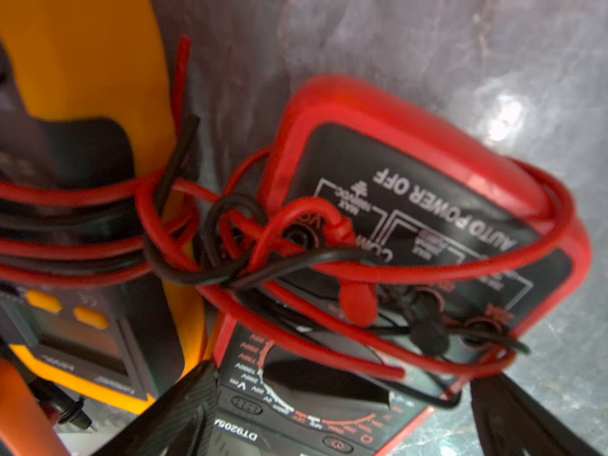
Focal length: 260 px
Prompt: Relative to where the hand is now, is the yellow multimeter at (72, 111) left or right? Reply in plain English.
Response: Relative to my fingers, the yellow multimeter at (72, 111) is on my left.

Prompt: Is the red multimeter at (440, 203) left or right of the robot hand? Reply in plain English.
Response: For alignment with the red multimeter at (440, 203), the direction of travel is right.

Prompt: How far back from the lens is the red multimeter at (440, 203)? Reply in plain English.
Response: From where the picture was taken, the red multimeter at (440, 203) is about 6.3 centimetres away.

